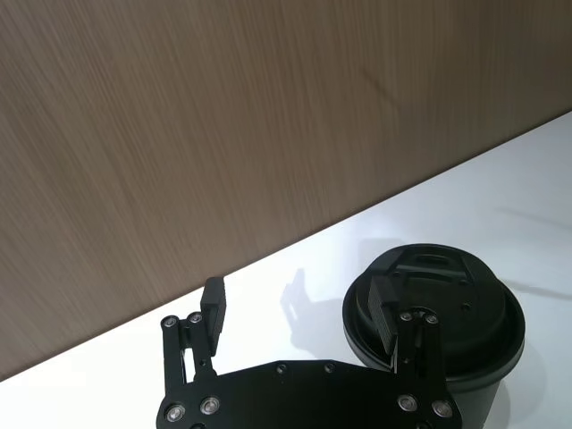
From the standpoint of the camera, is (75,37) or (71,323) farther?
(71,323)

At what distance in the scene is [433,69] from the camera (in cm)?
43.8

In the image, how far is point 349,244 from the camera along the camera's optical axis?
0.41 m

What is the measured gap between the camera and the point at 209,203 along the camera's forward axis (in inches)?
14.86

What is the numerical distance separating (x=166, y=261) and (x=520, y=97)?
1.826 ft

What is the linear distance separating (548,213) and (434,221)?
0.380ft

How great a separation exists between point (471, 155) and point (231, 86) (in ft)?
1.27

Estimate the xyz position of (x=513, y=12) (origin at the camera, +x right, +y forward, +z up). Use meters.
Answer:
(0.300, 0.458, 0.267)

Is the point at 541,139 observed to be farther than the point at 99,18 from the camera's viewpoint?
Yes

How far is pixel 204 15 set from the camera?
1.015 feet

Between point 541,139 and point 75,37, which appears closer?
point 75,37

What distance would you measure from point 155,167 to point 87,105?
0.08 m

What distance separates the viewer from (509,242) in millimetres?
354

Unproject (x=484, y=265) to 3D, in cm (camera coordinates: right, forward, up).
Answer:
(10.8, 18.9, -2.7)

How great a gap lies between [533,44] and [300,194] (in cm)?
40.4

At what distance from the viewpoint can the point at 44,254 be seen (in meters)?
0.32

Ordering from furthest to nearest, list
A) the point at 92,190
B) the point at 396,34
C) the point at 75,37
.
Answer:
the point at 396,34 → the point at 92,190 → the point at 75,37

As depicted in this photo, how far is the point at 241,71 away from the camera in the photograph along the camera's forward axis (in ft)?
1.12

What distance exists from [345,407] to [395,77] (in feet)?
1.30

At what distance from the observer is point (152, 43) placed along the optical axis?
0.30m

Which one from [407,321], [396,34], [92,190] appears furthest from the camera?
[396,34]

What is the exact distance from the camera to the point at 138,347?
0.35 m

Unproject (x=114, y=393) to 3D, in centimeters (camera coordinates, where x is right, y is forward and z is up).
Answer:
(-15.0, 30.6, -15.6)
